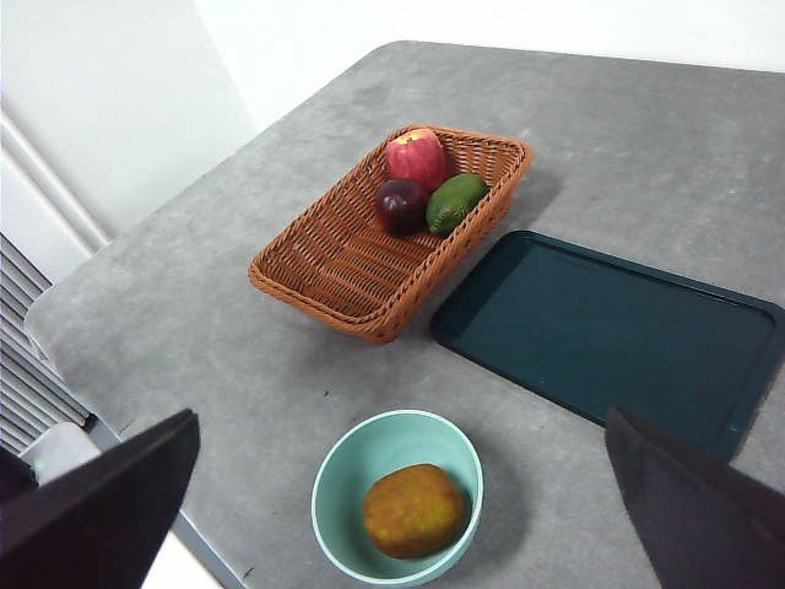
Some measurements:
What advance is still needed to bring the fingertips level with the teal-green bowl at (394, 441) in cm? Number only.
25.3
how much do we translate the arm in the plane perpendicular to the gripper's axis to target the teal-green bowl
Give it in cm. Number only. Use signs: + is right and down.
-0.7, 19.0
